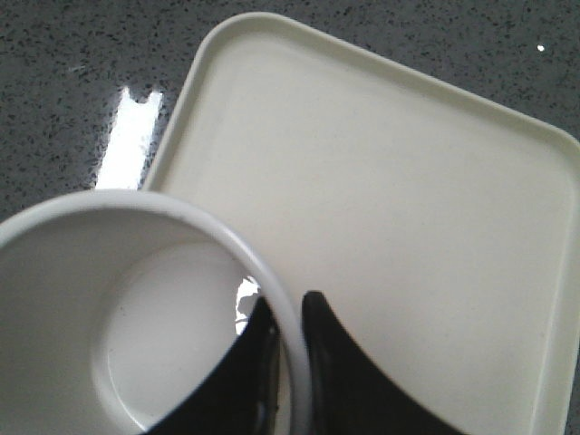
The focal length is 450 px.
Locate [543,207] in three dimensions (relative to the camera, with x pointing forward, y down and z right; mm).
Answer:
(244, 1, 139)

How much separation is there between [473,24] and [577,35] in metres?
0.07

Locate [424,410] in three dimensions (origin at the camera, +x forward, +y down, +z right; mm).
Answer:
(66, 30, 20)

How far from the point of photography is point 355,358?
0.08 metres

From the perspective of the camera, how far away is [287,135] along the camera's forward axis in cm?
22.6

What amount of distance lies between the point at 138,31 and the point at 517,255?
22.5cm

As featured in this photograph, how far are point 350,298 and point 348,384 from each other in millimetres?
147

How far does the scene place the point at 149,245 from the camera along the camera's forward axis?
0.15 meters

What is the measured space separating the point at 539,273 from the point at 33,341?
0.23 meters

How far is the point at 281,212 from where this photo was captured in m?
0.22

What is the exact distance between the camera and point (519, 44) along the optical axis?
26.0 centimetres

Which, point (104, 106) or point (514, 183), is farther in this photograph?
point (514, 183)

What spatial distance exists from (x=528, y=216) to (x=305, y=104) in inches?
5.26

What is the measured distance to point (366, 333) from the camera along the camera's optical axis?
21.7 centimetres

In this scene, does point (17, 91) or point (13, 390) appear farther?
point (17, 91)

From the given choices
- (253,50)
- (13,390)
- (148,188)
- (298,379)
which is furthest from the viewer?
(253,50)

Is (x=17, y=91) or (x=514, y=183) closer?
(x=17, y=91)

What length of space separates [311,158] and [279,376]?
151 mm

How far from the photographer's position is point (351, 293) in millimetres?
219

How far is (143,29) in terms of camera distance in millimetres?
222

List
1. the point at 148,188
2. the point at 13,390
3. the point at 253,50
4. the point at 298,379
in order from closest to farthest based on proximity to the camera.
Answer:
the point at 298,379
the point at 13,390
the point at 148,188
the point at 253,50

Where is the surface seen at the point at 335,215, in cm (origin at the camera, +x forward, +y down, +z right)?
(22.4, 0.4, 2.4)

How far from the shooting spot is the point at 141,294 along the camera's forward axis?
6.17 inches
